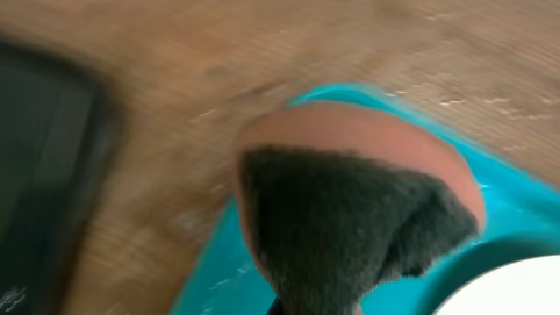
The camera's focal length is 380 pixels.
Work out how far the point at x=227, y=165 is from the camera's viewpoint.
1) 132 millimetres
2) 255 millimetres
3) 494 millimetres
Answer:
2) 255 millimetres
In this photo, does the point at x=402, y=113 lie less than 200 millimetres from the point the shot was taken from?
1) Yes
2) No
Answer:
2) No
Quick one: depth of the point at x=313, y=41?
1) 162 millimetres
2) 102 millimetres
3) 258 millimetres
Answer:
3) 258 millimetres
